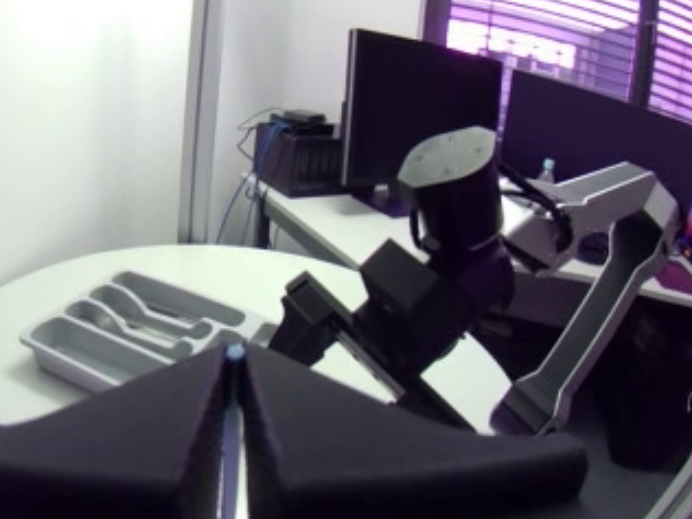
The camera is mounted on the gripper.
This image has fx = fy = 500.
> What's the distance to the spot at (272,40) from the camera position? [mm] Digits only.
1963
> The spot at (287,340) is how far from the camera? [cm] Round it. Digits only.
31
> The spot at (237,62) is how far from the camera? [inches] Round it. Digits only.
66
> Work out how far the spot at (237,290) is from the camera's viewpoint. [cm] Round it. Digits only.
97
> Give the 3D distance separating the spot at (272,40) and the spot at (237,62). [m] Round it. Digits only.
0.37
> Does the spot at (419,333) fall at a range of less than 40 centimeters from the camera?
Yes
